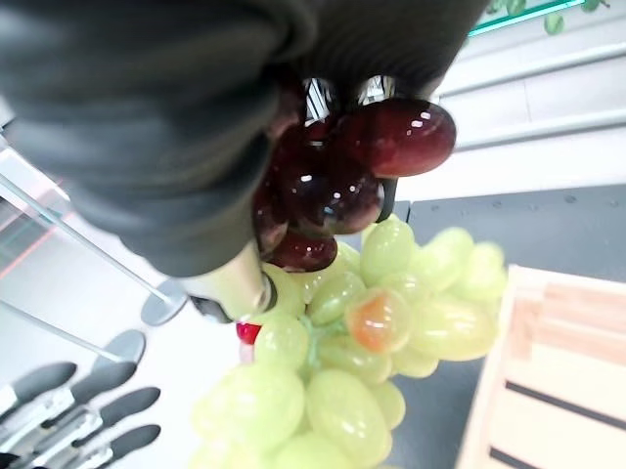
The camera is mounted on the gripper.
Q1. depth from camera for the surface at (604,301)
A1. roughly 21.8 centimeters

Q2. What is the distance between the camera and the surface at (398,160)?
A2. roughly 8.4 centimeters

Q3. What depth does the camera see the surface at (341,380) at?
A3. roughly 10.3 centimeters

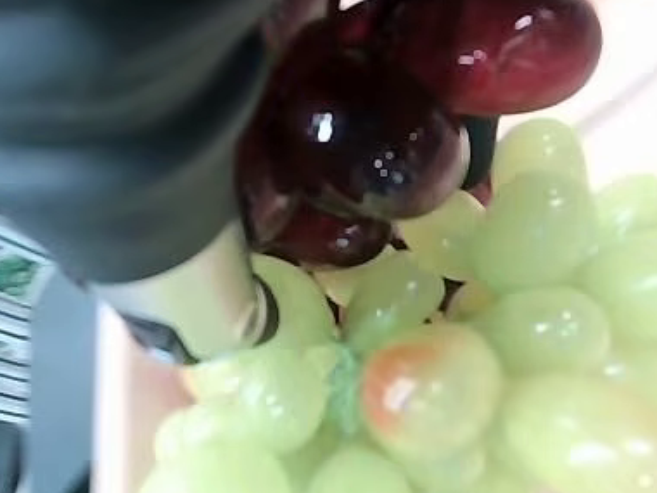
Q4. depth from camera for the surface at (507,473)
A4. roughly 11.9 centimeters

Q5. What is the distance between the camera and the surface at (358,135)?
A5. roughly 8.4 centimeters

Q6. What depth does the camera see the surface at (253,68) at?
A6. roughly 6.3 centimeters

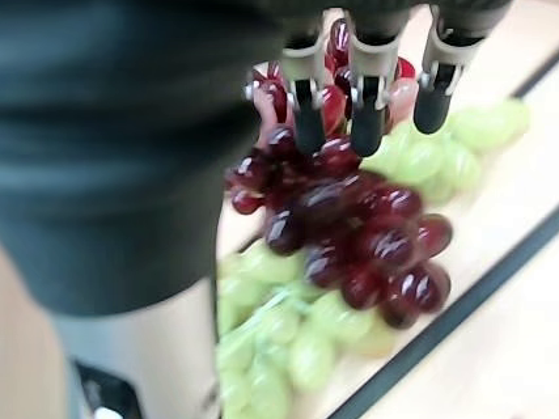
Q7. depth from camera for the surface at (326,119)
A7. roughly 18.6 centimeters

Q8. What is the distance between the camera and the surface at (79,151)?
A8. roughly 5.1 centimeters

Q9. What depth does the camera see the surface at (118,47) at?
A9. roughly 4.5 centimeters

